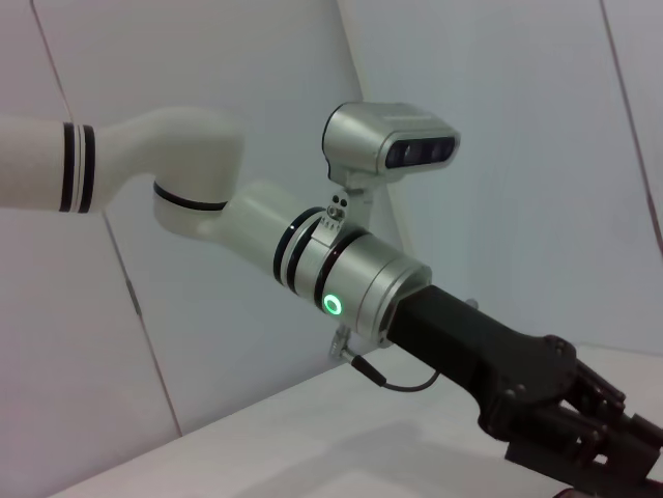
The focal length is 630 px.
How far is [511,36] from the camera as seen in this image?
0.630m

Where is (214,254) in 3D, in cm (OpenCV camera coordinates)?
(-15.6, 0.5, 79.2)

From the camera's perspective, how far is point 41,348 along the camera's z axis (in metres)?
0.713

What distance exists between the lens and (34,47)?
687 millimetres

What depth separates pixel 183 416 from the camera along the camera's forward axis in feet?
2.573

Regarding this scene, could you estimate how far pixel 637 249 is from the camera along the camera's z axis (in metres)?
0.573

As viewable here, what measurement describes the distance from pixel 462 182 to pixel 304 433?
0.340m

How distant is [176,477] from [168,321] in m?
0.205

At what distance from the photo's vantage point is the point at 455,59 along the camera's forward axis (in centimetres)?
70.2

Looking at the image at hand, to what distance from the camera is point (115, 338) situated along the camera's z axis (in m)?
0.746

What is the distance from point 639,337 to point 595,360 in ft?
0.158

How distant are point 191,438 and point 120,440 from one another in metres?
0.097

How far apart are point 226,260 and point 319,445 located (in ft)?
0.962

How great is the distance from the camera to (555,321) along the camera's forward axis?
68.3cm

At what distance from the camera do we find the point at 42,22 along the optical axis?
69.0 centimetres

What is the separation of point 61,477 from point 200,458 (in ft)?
0.628

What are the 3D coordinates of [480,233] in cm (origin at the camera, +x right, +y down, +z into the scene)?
(16.8, -2.0, 74.5)

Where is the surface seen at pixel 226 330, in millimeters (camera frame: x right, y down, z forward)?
(-144, 102, 804)
